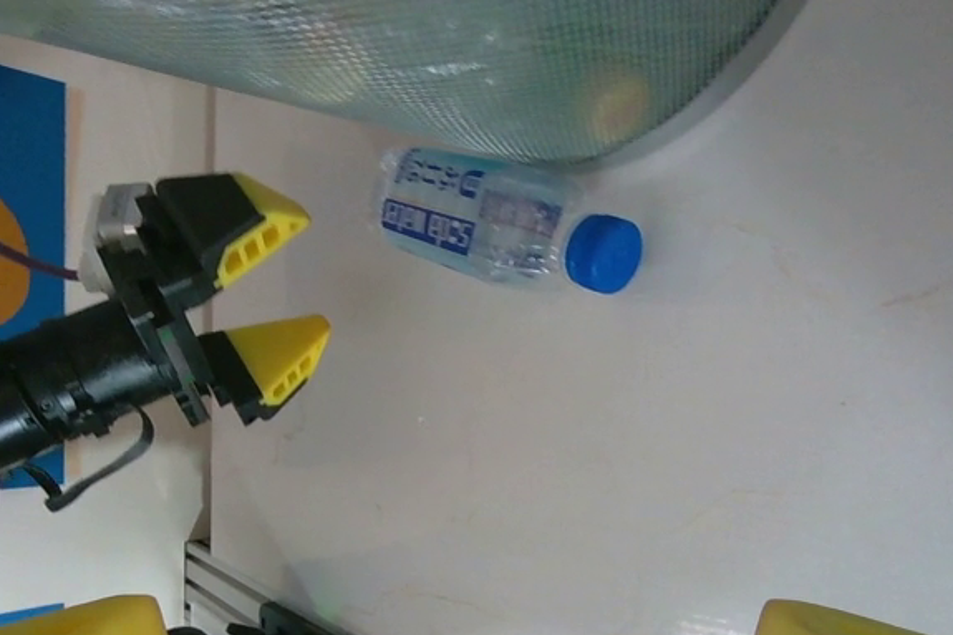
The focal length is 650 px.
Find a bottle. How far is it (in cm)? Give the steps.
Location: (479, 216)
Opposite edges: (497, 281), (520, 165)
Size in pixels = √((520 - 497)² + (281 - 165)²) = 118 px
True size ≈ 5.3 cm
Distance from the camera = focal length × true size / size in pixels = 650 × 5.3 / 118 = 29.2 cm
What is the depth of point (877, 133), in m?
0.227
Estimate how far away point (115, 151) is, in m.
0.694
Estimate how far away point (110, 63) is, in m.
0.688
